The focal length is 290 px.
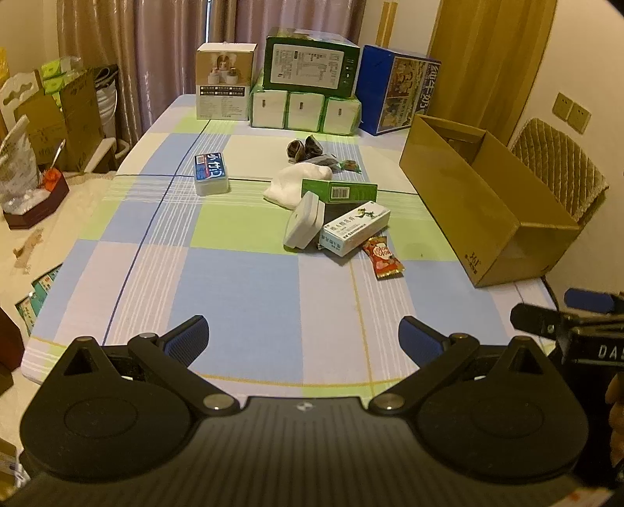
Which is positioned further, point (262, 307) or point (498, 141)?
point (498, 141)

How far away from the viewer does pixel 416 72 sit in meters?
0.629

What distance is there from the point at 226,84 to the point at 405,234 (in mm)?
514

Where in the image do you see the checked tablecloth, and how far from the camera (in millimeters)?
[241,289], 339 millimeters

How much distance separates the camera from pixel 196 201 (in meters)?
0.440

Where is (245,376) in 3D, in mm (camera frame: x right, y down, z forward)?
(-59, 128, 265)

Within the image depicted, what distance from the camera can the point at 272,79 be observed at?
0.560 metres

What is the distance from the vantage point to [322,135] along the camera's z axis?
2.148 feet

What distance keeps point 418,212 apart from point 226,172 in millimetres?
344

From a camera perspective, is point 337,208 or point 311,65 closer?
point 337,208

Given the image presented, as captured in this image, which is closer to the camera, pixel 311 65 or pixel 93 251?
pixel 93 251

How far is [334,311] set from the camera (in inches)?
13.13

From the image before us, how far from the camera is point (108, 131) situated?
128.3cm

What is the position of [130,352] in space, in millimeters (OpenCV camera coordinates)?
(-57, 34, 79)

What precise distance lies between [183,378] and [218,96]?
27.04 inches

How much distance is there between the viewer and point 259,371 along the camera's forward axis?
10.68 inches

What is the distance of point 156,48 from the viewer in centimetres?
118.2

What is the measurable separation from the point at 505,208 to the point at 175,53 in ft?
5.576
